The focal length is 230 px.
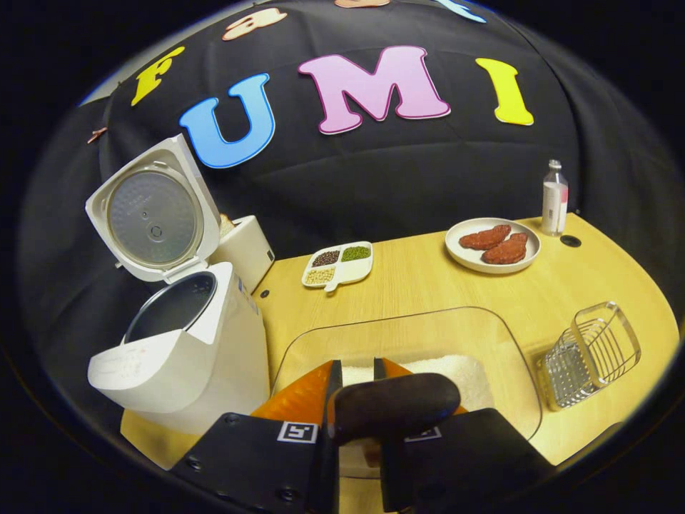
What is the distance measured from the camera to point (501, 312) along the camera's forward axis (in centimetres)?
25.8

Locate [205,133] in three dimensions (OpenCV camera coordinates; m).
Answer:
(-0.420, -0.423, 0.499)

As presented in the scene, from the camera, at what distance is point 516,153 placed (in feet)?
1.521

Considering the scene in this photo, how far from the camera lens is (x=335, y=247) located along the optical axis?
1.879ft

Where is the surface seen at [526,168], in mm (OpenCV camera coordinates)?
(553, -314, 480)

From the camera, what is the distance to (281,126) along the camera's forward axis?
1.673 feet

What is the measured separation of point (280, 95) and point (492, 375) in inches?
30.84

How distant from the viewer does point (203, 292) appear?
306mm

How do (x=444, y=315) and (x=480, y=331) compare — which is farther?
(x=444, y=315)

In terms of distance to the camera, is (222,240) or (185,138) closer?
(222,240)

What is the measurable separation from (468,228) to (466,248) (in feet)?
0.259

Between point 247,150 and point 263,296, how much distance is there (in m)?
0.454

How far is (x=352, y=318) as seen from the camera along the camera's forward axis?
0.355 meters

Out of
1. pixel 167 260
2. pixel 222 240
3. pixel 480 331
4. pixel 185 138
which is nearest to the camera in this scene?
pixel 480 331

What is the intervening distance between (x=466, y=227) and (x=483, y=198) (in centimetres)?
19.2

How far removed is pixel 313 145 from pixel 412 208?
1.100ft

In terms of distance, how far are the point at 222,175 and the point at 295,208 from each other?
0.867ft

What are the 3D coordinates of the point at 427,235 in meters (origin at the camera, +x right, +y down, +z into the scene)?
(0.205, -0.059, 0.526)

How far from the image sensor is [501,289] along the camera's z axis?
29.5 centimetres

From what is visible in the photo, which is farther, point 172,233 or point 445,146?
point 445,146

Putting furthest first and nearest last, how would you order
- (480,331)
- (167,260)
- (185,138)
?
(185,138) > (167,260) > (480,331)

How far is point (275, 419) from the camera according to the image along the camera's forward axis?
0.230 ft

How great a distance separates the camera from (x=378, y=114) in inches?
18.75
